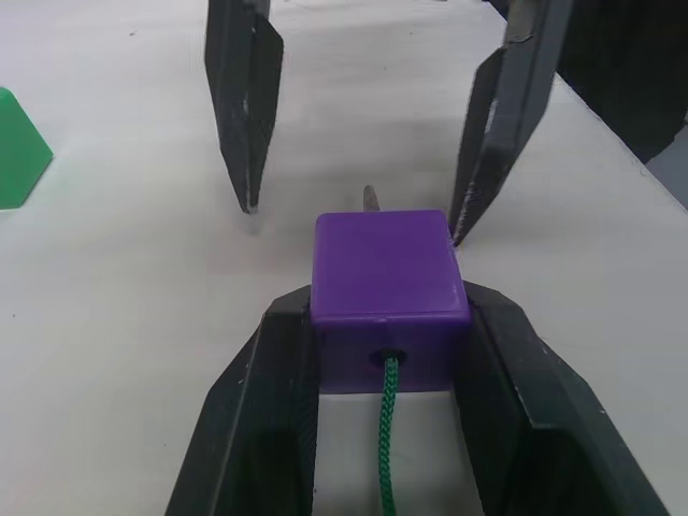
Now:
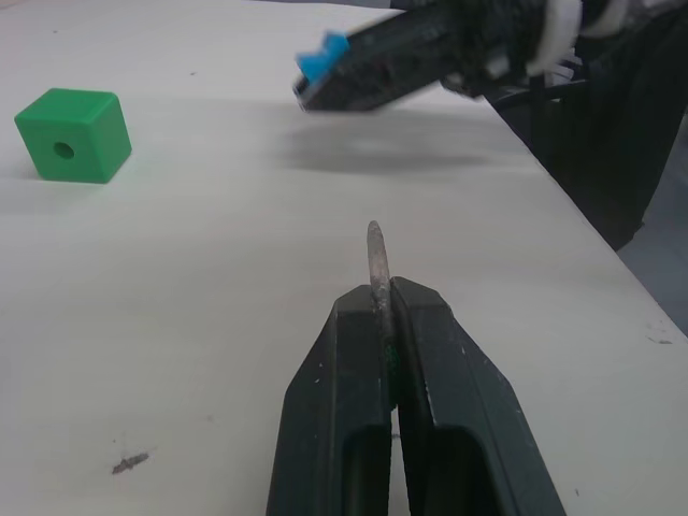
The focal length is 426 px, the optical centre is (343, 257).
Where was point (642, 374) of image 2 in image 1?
out of view
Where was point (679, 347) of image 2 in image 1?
out of view
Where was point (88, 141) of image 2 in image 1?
out of view
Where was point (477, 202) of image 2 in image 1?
hidden
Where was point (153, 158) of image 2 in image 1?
[80, 162]
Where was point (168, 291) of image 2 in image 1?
[87, 359]
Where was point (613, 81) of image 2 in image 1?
out of view
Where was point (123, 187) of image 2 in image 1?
[40, 209]
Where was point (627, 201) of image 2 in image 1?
[665, 103]
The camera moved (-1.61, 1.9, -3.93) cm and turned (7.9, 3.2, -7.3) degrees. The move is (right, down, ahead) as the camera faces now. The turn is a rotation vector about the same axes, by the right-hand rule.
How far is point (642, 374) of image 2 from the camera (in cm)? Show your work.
Match in image 1: out of view, so can't triangulate
Estimated depth: about 12.4 cm
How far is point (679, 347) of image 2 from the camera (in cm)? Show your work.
Match in image 1: out of view, so can't triangulate
Estimated depth: about 13.4 cm
